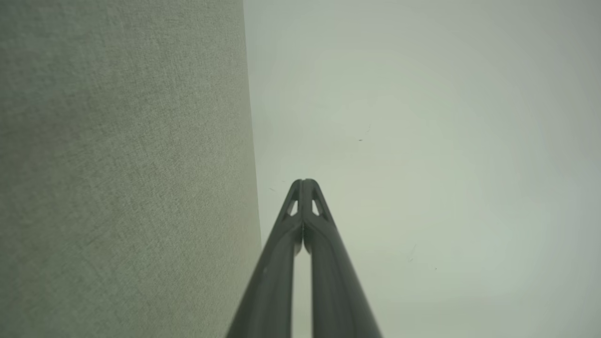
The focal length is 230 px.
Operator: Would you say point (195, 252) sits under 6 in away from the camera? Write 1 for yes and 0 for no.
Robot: 0
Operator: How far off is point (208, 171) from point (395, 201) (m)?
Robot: 0.576 m
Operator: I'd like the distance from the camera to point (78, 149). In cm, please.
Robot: 9.5 cm
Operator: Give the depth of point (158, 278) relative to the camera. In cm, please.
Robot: 15.3 cm
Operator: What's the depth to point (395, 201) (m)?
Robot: 0.649 m
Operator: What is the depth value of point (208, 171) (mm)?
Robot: 208 mm
